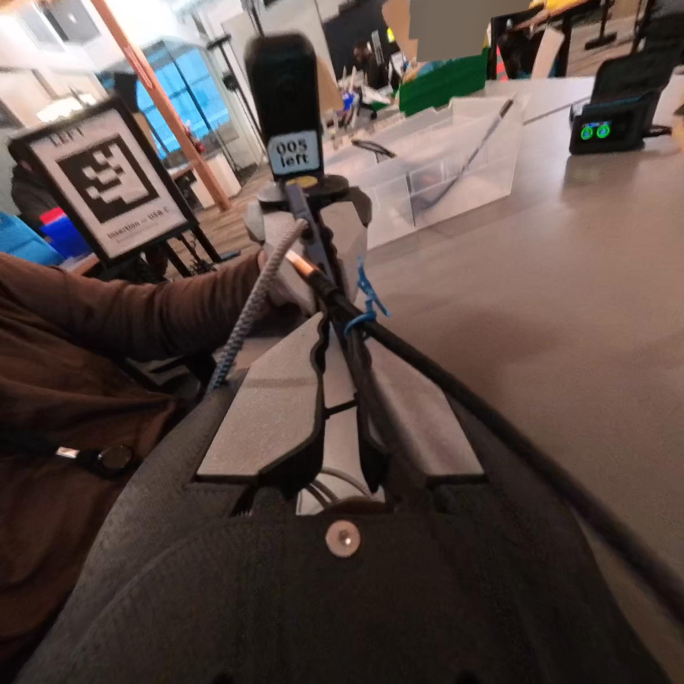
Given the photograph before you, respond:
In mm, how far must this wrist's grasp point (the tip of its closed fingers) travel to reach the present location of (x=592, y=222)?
316

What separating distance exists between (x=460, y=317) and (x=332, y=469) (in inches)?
6.78

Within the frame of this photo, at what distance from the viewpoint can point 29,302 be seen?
343 millimetres

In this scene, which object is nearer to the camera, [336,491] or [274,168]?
[336,491]

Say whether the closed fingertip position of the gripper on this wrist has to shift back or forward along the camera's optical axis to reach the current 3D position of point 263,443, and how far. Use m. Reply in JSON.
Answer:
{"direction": "back", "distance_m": 0.082}

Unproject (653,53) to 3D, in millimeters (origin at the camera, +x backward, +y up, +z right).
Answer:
(-344, 345, 373)

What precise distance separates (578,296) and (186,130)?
5.644 m

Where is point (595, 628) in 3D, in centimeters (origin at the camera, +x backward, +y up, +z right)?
(-4.3, -4.3, 3.8)

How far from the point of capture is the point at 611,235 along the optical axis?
27.3 centimetres

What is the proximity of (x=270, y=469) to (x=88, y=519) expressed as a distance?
332 mm

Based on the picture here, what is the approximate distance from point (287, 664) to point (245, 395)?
58 millimetres

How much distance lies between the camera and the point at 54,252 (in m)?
1.569

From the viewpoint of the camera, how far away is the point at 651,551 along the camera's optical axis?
0.125 metres

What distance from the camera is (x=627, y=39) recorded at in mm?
3788

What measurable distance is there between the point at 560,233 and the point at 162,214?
814mm

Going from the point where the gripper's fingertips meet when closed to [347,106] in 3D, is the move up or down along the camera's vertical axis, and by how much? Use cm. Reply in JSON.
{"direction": "up", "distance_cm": 140.2}

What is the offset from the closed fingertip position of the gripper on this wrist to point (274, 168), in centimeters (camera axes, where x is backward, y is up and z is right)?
(-8.2, 12.8, -5.5)

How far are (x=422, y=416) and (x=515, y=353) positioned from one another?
0.584 ft

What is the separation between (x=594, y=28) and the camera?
429.2cm

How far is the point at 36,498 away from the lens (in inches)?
10.30

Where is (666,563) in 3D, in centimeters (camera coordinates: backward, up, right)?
(-12.2, -9.4, 13.7)

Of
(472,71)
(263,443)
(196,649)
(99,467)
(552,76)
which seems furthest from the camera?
(552,76)

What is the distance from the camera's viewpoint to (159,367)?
0.513 metres

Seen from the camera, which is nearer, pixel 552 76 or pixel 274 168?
pixel 274 168

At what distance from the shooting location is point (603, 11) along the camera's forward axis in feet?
12.820

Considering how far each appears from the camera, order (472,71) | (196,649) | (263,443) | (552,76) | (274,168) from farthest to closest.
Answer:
(552,76)
(472,71)
(274,168)
(263,443)
(196,649)

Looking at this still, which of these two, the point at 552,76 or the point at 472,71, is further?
the point at 552,76
